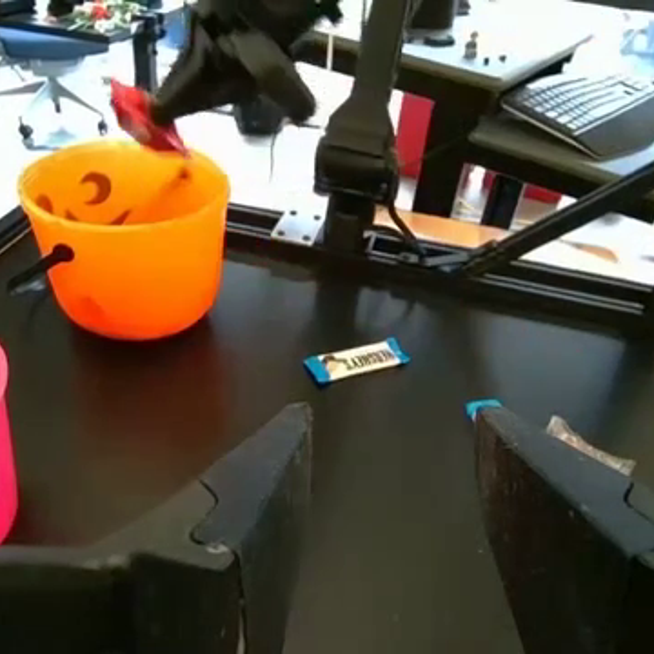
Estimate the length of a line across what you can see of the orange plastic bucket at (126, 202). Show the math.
True size ≈ 14.9 cm
Edges: (34, 231), (222, 250)
Apparent size = √((222 - 34)² + (250 - 231)²) = 189 px
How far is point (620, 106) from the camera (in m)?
0.974
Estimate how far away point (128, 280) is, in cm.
47.0
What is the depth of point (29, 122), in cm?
304.7
